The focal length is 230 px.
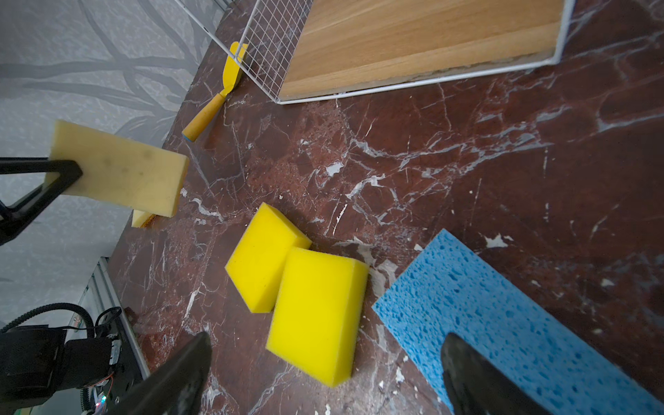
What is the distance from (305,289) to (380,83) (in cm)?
20.7

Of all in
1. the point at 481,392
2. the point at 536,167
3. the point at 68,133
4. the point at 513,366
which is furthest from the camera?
the point at 68,133

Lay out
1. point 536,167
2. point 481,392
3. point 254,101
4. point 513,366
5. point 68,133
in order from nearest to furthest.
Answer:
point 481,392 → point 513,366 → point 536,167 → point 68,133 → point 254,101

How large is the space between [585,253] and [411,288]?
0.099 meters

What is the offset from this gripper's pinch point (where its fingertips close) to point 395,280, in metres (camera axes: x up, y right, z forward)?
(-0.003, 0.059, 0.095)

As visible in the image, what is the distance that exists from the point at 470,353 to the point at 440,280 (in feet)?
0.276

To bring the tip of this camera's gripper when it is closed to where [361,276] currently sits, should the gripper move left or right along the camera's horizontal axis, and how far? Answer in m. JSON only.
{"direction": "right", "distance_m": 0.032}

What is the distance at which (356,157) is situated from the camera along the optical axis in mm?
246

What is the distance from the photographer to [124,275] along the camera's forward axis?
491 millimetres

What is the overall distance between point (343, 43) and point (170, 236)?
1.344 ft

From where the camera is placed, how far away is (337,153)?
0.262 metres

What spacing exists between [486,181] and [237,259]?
24.8 cm

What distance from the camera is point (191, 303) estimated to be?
0.332 m

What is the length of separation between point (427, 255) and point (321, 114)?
0.679ft

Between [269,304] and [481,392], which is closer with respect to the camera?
[481,392]

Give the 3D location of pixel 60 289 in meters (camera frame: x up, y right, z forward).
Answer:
(-0.183, -0.637, 0.565)

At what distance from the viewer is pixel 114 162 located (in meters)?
0.250

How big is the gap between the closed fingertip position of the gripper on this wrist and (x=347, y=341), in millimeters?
95

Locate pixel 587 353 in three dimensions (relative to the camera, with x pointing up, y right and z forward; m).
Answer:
(-0.066, 0.129, 0.114)

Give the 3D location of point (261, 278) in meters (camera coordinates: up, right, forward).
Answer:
(-0.065, -0.062, 0.235)

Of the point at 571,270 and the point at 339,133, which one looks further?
the point at 339,133

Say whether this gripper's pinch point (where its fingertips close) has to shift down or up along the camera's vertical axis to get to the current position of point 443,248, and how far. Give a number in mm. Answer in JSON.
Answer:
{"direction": "up", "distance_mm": 25}

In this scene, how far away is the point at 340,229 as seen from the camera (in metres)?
0.231

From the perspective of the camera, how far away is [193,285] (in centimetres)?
34.2

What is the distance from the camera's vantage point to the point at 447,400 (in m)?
0.138

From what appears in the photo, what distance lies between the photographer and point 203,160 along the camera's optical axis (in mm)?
440
